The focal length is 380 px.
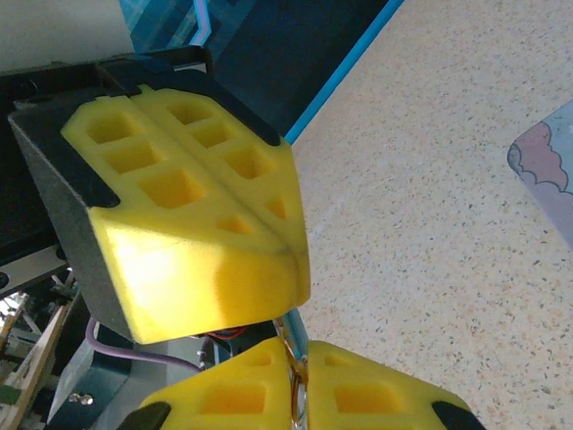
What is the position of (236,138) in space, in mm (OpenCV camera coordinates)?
(-12, -19, 94)

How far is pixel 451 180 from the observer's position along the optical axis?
0.332m

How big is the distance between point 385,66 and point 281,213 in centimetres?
51.1

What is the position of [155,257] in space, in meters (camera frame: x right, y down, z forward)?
(-0.024, 0.008, 0.071)

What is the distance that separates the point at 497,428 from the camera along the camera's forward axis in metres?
0.213

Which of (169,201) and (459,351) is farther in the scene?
(459,351)

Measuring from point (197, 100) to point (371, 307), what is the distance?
0.904 feet

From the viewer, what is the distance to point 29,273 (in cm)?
12.1

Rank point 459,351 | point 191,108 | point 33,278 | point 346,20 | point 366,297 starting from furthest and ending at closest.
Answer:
point 346,20 → point 366,297 → point 459,351 → point 33,278 → point 191,108

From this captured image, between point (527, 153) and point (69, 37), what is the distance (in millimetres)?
208

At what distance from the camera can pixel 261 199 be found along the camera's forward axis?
81 millimetres

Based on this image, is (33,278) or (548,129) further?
(548,129)

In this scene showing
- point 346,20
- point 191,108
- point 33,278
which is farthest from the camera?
point 346,20

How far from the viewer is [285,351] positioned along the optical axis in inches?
3.30

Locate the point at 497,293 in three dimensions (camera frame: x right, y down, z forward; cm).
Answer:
(14.1, 5.2, 25.1)

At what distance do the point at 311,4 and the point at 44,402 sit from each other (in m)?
1.866

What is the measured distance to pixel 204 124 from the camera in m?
0.094

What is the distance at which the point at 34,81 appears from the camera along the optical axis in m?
0.097

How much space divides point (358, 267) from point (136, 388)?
0.518 meters

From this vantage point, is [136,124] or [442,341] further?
[442,341]

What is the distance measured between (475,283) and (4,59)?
280mm

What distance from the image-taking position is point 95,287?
0.287 ft

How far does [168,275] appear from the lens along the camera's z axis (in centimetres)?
7.2
